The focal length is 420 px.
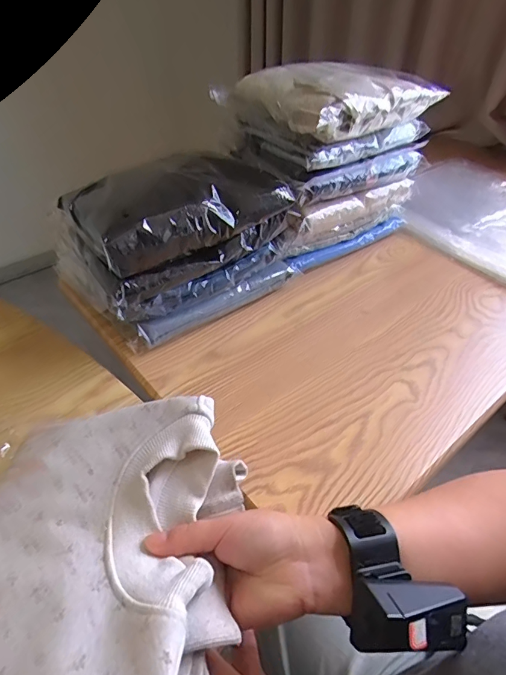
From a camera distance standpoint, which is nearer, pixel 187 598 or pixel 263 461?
pixel 187 598

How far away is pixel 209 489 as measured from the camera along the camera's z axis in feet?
1.04

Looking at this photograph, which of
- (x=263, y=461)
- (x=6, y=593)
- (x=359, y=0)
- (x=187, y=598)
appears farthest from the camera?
(x=359, y=0)

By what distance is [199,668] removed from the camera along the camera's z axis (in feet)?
0.82

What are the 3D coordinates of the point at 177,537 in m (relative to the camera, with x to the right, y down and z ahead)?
(-0.051, 0.136, 0.287)

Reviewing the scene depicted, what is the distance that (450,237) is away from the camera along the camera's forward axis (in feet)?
2.43

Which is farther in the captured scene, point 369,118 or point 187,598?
point 369,118

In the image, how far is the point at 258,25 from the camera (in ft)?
4.71

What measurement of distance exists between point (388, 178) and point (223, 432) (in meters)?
0.48

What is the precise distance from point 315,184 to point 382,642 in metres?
0.52

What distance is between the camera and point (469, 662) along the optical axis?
22.7 centimetres

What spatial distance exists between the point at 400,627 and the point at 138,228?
1.366 ft

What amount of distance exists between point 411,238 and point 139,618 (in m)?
0.71

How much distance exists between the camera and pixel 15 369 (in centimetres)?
54.0

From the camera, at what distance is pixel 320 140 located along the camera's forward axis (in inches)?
21.73

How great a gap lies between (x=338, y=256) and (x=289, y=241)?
11.9 centimetres

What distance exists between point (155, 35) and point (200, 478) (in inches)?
79.79

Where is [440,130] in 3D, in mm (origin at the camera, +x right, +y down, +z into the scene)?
(562, -620, 1266)

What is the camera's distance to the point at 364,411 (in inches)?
18.84

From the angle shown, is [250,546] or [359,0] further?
[359,0]

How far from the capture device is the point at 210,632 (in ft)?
0.82

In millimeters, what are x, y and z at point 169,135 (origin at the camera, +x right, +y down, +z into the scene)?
(-407, -986, 2061)

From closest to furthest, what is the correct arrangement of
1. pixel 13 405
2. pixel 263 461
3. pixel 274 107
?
pixel 263 461
pixel 13 405
pixel 274 107
